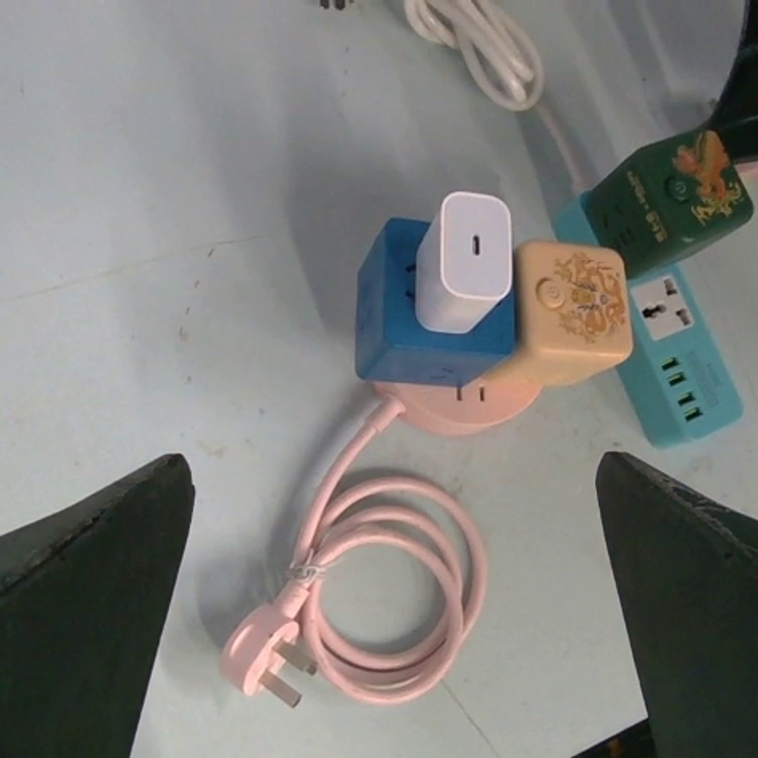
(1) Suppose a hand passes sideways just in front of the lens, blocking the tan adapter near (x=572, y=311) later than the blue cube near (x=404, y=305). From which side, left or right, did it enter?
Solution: Left
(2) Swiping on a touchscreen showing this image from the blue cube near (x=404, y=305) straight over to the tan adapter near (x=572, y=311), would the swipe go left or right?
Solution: Right
